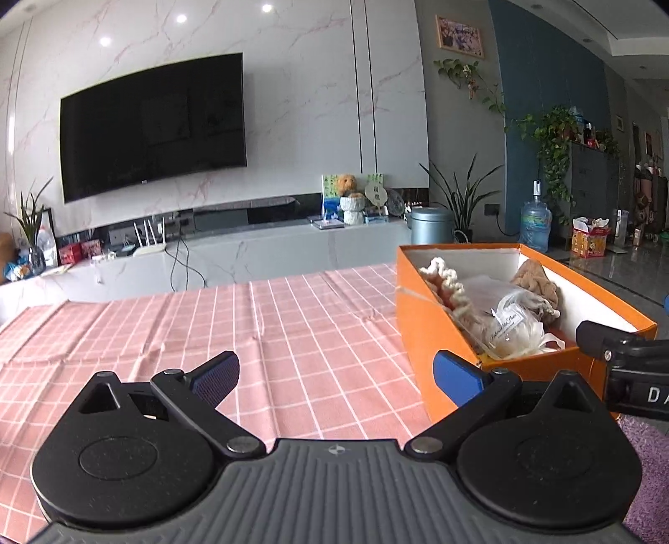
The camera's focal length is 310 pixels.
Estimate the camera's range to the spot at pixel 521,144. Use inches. 82.1 inches
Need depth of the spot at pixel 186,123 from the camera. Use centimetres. 144.8 centimetres
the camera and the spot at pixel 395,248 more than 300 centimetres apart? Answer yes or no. no
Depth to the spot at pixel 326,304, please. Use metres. 0.550 metres
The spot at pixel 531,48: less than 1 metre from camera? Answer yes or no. no
